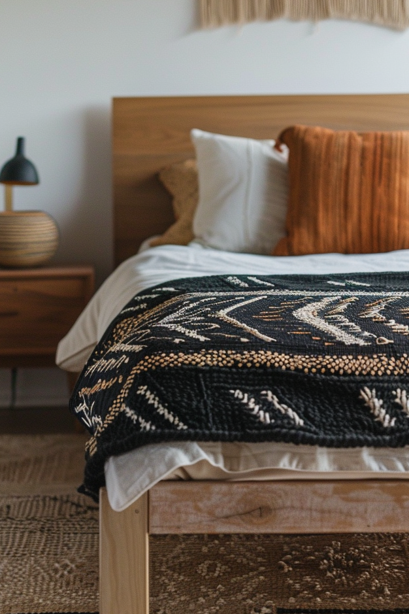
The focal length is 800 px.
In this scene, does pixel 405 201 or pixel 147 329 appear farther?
pixel 405 201

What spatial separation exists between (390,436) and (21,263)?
6.05 feet

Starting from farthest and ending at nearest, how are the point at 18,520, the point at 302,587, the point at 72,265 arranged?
the point at 72,265 → the point at 18,520 → the point at 302,587

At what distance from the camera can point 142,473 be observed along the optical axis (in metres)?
1.19

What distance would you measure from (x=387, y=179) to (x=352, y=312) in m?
1.11

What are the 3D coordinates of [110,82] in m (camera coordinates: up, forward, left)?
(0.85, 3.02, 0.36)

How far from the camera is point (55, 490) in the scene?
218cm

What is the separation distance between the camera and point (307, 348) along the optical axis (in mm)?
1272

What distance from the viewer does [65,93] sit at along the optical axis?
9.93 feet

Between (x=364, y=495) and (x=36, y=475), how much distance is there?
4.32 feet

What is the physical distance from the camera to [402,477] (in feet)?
4.11

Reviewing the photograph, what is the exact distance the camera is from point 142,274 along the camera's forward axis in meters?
2.06

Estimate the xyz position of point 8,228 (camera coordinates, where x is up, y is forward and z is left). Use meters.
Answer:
(0.27, 2.75, 0.68)

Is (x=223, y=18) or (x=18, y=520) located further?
(x=223, y=18)

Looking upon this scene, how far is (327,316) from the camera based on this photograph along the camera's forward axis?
143cm

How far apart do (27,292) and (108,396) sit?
4.87 feet

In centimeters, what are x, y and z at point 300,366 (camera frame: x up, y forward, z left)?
(-9, 124, -15)

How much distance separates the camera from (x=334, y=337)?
131 cm

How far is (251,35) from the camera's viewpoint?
3021mm

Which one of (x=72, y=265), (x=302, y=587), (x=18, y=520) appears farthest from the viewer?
(x=72, y=265)

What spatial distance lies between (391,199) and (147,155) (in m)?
0.96

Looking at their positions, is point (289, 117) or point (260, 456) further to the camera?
point (289, 117)

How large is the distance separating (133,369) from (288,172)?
1494 mm
